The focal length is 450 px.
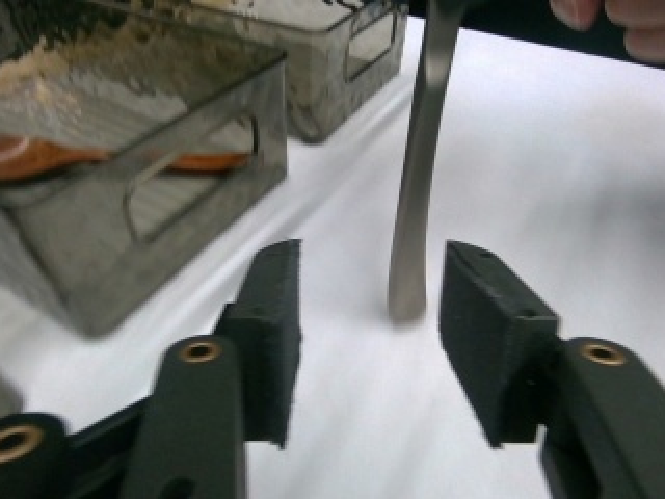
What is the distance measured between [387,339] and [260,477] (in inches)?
3.07

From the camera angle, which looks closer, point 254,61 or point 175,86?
point 254,61

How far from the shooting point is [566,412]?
0.063 metres

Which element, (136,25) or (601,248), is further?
(136,25)

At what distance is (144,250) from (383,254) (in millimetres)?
119

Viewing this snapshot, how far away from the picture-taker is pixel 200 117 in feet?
0.627

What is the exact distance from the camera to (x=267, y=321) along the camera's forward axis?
7.4 centimetres

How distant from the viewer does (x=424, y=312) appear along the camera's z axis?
21.3 cm

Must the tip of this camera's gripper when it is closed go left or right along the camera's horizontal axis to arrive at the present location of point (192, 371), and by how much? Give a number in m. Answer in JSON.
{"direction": "left", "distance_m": 0.030}

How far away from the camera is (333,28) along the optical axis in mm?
265

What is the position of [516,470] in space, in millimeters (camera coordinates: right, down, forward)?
(67, 81, 164)

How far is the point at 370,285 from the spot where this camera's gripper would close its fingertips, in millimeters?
114

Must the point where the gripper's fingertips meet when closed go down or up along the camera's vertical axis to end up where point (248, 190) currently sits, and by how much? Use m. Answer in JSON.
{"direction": "up", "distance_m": 0.040}

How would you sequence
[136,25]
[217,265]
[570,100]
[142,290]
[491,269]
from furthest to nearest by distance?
[570,100] → [136,25] → [217,265] → [142,290] → [491,269]

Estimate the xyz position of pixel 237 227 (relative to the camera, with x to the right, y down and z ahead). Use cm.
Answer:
(-5.3, -1.2, 25.1)

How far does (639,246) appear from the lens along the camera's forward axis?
0.254 m

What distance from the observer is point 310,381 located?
0.614 feet

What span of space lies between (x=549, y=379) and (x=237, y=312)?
0.051 metres

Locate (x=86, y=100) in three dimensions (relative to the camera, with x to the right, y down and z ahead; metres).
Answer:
(-0.189, -0.114, 0.343)

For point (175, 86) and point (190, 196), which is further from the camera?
point (175, 86)

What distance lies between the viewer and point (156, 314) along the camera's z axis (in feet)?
0.680

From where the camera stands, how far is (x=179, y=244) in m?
0.214

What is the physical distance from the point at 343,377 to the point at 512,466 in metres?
0.071

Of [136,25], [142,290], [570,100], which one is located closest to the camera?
[142,290]

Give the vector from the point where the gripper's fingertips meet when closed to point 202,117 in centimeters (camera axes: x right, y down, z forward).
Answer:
(-6.5, -6.4, 7.9)

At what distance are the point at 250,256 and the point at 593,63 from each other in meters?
0.400
